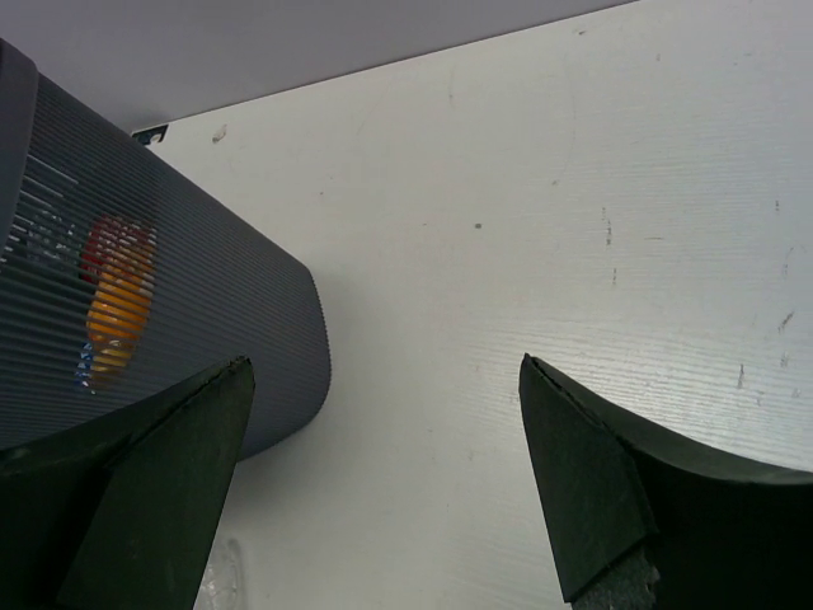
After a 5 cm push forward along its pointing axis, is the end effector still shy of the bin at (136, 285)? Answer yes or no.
yes
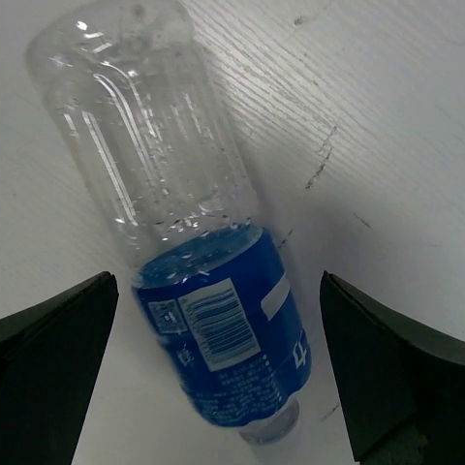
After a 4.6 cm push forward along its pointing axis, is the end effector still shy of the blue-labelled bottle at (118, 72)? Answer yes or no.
yes
